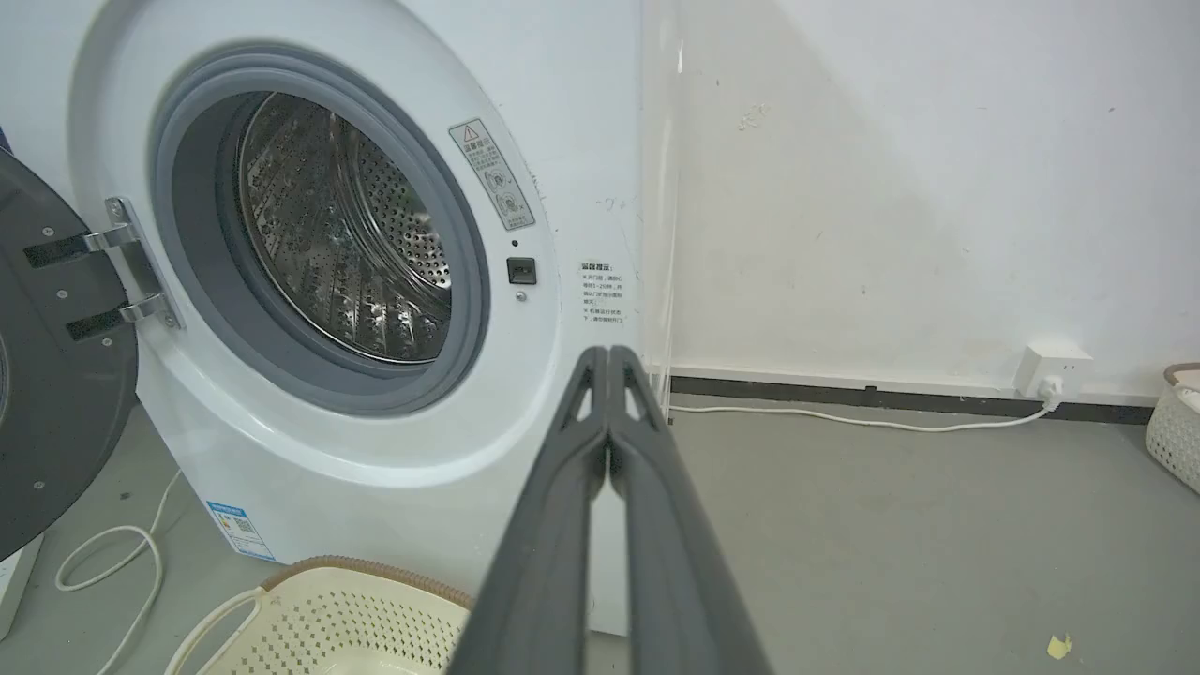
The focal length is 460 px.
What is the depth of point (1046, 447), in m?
0.783
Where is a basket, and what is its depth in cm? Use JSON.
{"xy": [352, 615], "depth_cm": 53.9}
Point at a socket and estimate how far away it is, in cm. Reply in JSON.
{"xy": [1056, 359], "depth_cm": 77.9}
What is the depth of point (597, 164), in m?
0.295
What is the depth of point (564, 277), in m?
0.336
